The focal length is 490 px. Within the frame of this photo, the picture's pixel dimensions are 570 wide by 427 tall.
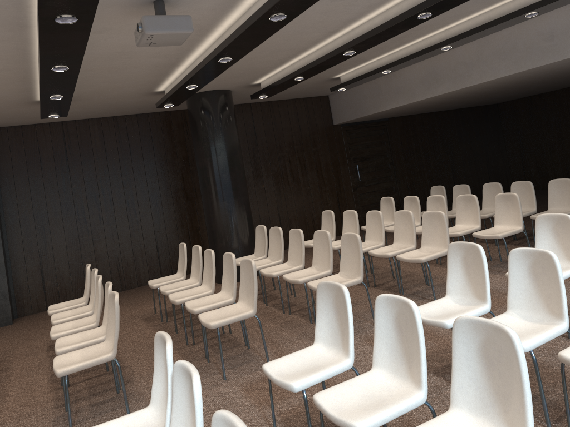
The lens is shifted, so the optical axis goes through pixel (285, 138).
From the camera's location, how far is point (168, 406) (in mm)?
2469

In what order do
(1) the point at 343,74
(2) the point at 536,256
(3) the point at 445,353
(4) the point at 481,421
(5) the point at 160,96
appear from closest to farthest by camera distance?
1. (4) the point at 481,421
2. (2) the point at 536,256
3. (3) the point at 445,353
4. (5) the point at 160,96
5. (1) the point at 343,74

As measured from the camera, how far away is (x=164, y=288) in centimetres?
606

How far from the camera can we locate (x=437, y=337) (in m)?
4.29

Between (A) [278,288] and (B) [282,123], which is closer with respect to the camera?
(A) [278,288]

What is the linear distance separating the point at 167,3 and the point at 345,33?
8.35ft

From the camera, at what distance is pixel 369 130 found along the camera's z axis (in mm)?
11569

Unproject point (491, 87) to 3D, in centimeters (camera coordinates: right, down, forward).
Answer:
(356, -87, 841)

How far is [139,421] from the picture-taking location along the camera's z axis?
2675mm

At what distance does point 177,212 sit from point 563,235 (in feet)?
22.2

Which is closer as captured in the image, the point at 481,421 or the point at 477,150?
the point at 481,421

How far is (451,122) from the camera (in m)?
12.8

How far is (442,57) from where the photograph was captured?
801cm

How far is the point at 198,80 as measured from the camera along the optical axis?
236 inches

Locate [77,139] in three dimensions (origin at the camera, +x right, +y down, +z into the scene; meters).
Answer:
(-3.70, 0.02, 8.68)

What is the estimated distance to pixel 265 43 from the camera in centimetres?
564

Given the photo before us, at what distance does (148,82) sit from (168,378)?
15.8 ft

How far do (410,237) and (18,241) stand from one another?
20.7 feet

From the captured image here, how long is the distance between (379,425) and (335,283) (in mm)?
1005

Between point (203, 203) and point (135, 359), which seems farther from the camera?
point (203, 203)

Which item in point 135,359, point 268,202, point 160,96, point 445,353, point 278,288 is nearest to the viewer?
point 445,353

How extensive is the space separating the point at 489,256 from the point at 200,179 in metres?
4.53

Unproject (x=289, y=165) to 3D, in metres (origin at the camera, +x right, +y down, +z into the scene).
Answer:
(0.09, 0.60, 10.48)
